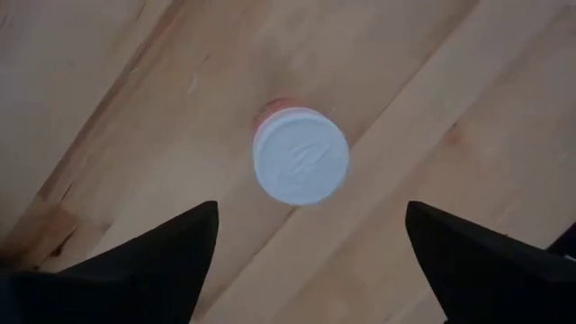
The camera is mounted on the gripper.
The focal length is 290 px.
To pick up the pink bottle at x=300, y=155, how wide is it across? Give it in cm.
4.0 cm
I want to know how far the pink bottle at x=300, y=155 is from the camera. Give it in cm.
11.9 cm
